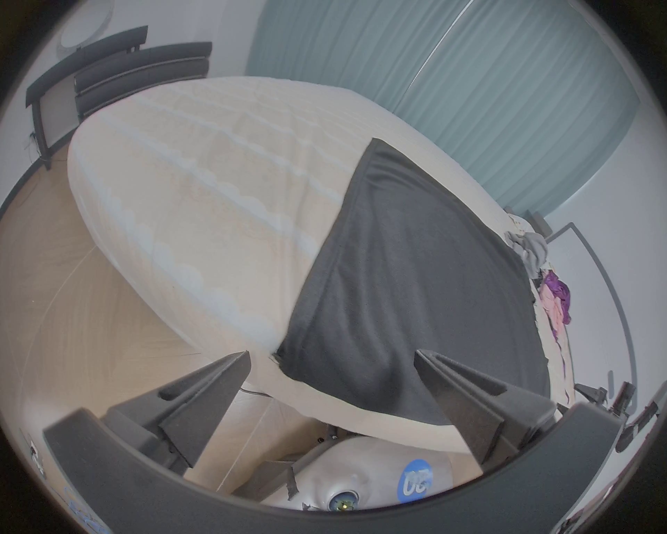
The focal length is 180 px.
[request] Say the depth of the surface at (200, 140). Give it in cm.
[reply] 15.0 centimetres
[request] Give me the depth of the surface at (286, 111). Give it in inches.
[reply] 10.6 inches
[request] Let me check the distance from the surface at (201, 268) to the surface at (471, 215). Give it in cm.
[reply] 49.7 centimetres
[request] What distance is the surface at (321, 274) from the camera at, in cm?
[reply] 12.9 centimetres
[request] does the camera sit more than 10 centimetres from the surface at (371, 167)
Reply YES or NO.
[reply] YES
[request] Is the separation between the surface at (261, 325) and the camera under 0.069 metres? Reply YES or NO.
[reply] NO
